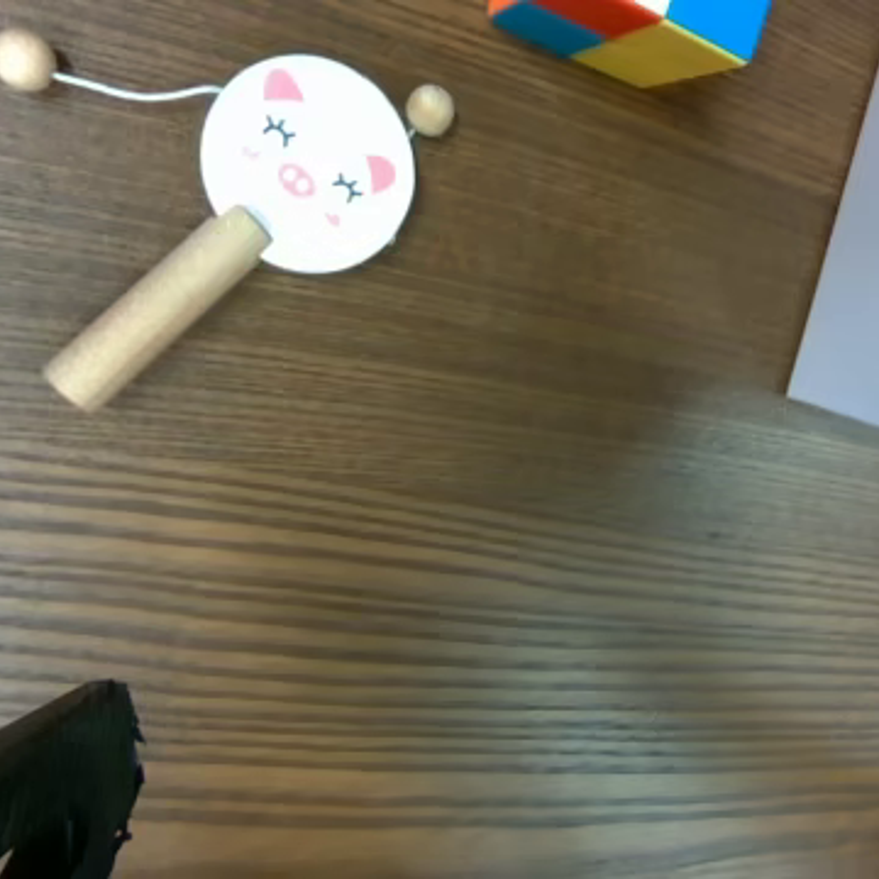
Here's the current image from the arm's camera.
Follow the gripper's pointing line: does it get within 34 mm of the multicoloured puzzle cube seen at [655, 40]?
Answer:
Nope
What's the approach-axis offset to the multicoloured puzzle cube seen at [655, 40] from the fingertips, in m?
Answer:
The remaining forward travel before the fingers are even with the multicoloured puzzle cube seen at [655, 40] is 0.135 m.
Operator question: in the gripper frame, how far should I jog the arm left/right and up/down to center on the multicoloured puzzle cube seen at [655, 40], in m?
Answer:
In the gripper's frame, pointing the fingers straight at the multicoloured puzzle cube seen at [655, 40] calls for a shift of 0.032 m to the right and 0.075 m up.
